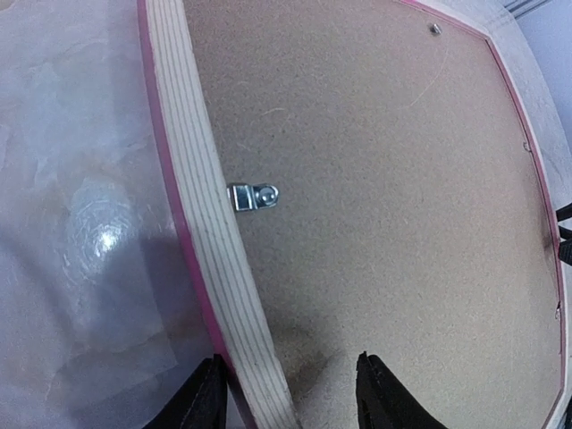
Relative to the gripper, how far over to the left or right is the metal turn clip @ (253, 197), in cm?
Left by 1.3 cm.
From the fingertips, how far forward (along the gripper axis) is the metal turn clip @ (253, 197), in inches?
Approximately 1.5 in.
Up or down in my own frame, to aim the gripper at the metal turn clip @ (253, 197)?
Up.
